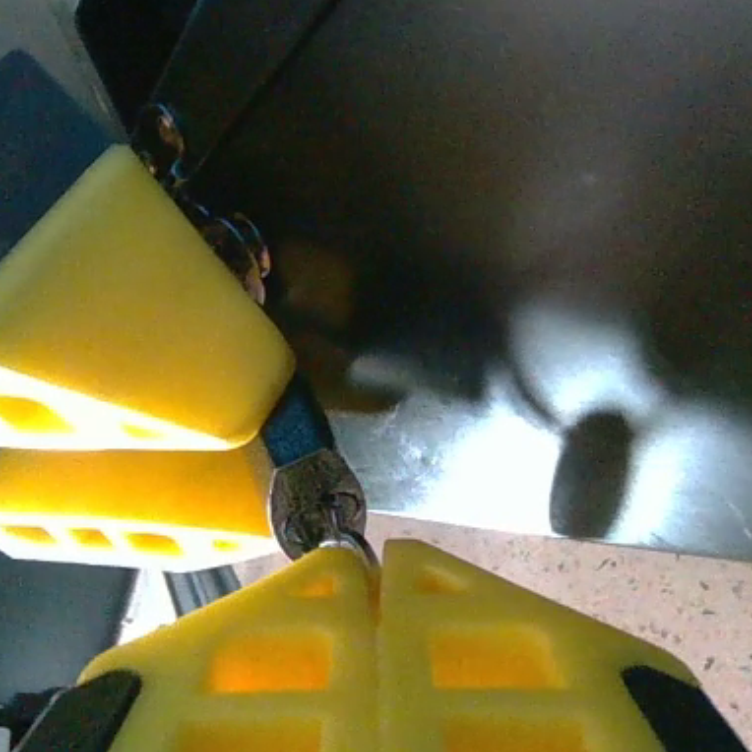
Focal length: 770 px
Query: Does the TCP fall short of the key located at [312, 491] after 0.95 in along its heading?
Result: no
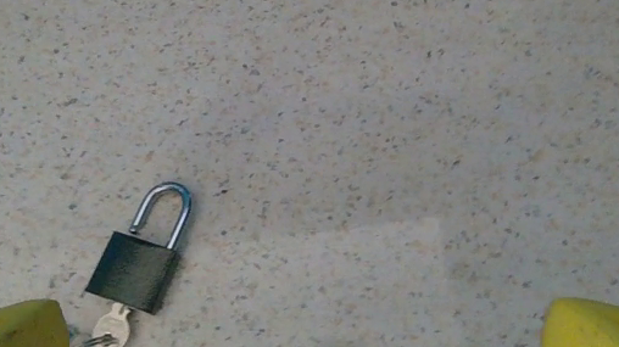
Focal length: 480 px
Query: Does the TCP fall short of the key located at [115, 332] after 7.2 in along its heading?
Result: no
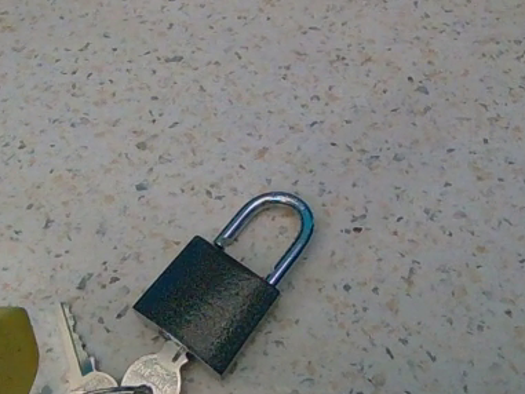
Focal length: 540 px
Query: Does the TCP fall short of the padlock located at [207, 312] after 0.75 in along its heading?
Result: yes
